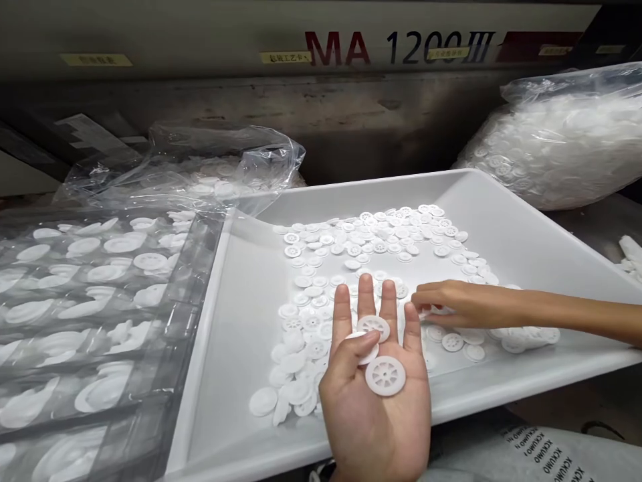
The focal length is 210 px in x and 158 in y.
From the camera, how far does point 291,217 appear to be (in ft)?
1.467

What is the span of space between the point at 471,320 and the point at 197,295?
0.309 m

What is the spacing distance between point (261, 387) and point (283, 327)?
7.7 centimetres

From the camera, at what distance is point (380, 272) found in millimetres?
346

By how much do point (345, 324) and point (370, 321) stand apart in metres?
0.025

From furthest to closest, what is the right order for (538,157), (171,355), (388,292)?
(538,157)
(171,355)
(388,292)

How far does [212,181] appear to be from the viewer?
1.302 ft

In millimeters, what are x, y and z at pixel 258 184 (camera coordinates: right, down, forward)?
(-102, -128, 401)

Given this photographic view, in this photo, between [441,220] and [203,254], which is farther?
[441,220]

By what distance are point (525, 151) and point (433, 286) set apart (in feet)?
1.105

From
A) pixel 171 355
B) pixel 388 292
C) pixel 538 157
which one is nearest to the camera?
pixel 388 292

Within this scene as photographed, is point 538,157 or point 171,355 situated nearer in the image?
point 171,355

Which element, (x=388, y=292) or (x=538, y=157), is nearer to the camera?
(x=388, y=292)

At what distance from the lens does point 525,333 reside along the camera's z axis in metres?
0.233

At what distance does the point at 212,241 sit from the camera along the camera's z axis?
344 mm

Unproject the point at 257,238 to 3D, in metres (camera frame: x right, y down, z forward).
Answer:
(-0.099, -0.005, 0.384)

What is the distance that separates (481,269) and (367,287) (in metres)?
0.252

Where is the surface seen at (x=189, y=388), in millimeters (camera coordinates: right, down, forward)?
(-110, 170, 215)

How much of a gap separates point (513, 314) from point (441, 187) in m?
0.332

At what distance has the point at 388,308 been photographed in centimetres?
17.7

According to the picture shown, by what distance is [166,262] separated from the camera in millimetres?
302

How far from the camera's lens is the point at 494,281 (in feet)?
0.959

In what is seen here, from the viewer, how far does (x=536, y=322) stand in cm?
16.3
